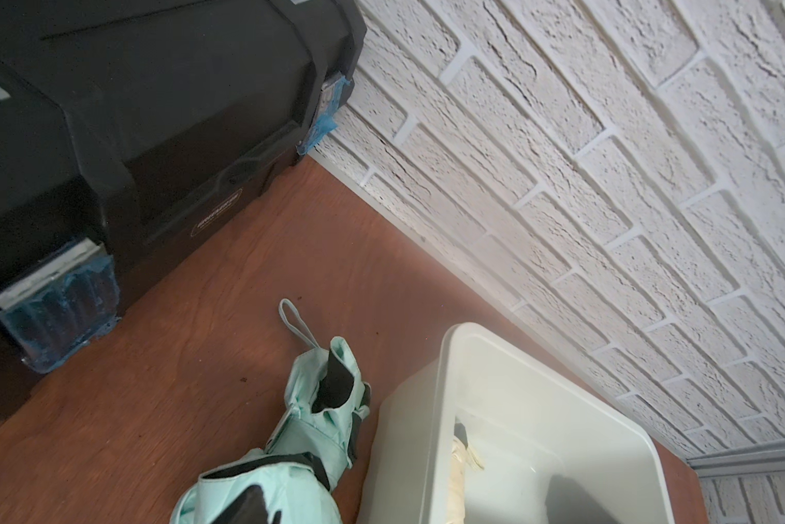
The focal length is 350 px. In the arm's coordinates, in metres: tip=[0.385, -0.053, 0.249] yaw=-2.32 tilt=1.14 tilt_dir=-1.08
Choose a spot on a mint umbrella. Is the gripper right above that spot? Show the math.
Mint umbrella: pixel (302, 503)
Spot straight below the gripper: (229, 519)
Gap right in the image ≈ 0.024 m
Gap up in the image ≈ 0.006 m
Image right, in the arm's axes = (cos(yaw), sin(yaw)) = (cos(-2.32), sin(-2.32)) = (-0.681, -0.732)
Image up, in the arm's axes = (-sin(yaw), cos(yaw)) = (0.732, -0.681)
Move = gap right · image right + gap up · image up = 0.024 · (-0.681, -0.732) + 0.006 · (0.732, -0.681) = (-0.012, -0.022) m
Target = tip + move = (0.385, -0.053) + (-0.012, -0.022) = (0.373, -0.075) m
Length of the move = √((-0.012)² + (-0.022)²) = 0.025 m
Lined up (within 0.02 m)? 0.025 ≥ 0.02, so no
